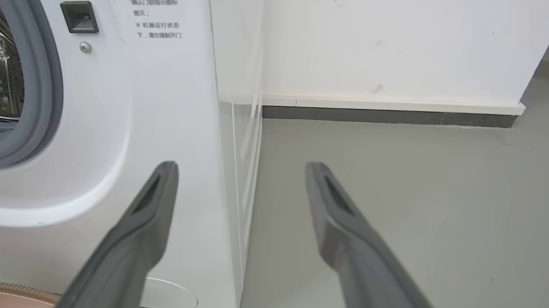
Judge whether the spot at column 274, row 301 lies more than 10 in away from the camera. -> Yes.
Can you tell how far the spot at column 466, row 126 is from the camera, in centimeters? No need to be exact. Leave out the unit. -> 94
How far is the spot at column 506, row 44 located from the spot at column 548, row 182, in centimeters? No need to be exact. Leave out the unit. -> 33
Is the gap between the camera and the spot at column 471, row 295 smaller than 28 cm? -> No.
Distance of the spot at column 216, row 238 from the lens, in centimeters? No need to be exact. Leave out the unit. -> 35
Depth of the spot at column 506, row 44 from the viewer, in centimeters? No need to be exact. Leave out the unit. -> 80
